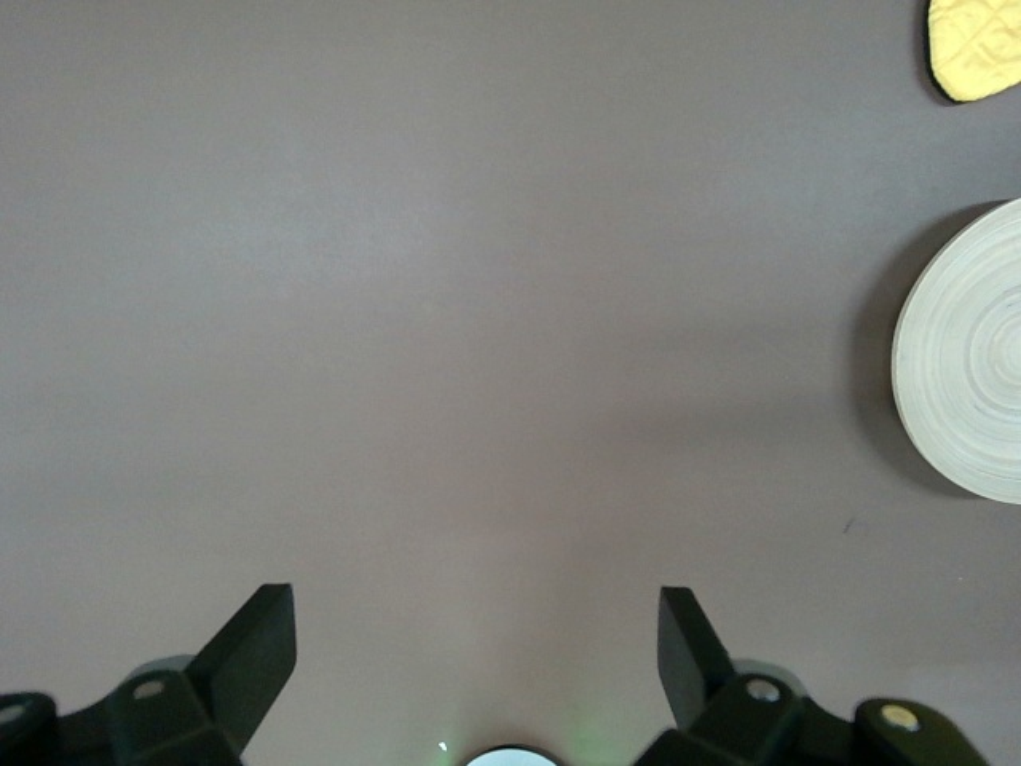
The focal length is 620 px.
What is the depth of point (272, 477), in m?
0.657
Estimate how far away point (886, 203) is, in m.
0.590
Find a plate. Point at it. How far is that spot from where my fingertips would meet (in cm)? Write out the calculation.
Where the fingertips would meet: at (476, 623), depth ≈ 16.4 cm
Plate: at (959, 326), depth ≈ 59.2 cm
Forward = object depth - fingertip depth = 59.2 - 16.4 = 42.8 cm
Right of the fingertips ≈ 43.9 cm
Down from the fingertips ≈ -12.4 cm
Straight-line distance = √(forward² + right² + down²) = √(42.8² + 43.9² + (-12.4)²) = 62.6 cm
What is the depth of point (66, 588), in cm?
68.9
